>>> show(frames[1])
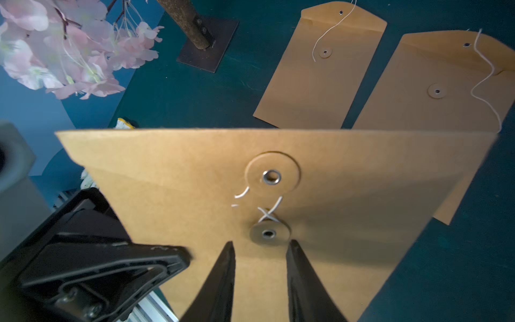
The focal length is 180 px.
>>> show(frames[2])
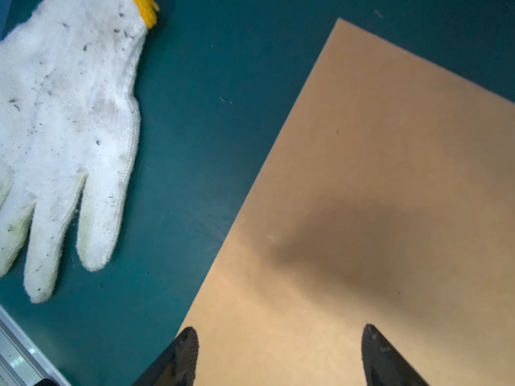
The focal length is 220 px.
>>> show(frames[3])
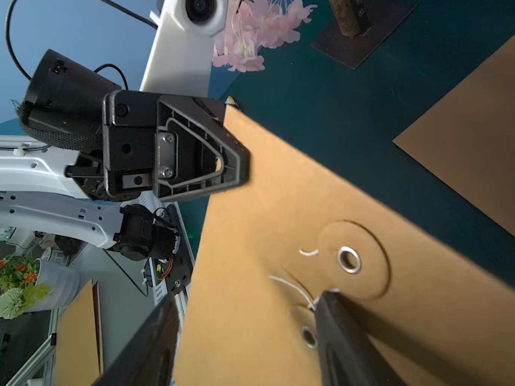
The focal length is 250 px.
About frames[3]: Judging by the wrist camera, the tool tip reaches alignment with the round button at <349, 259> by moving up.
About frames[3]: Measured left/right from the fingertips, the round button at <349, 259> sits 3.8 centimeters right.
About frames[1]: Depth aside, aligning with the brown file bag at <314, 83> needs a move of 11.2 centimeters right and 3.7 centimeters up.
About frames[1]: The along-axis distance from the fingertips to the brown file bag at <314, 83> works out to 32.4 centimeters.
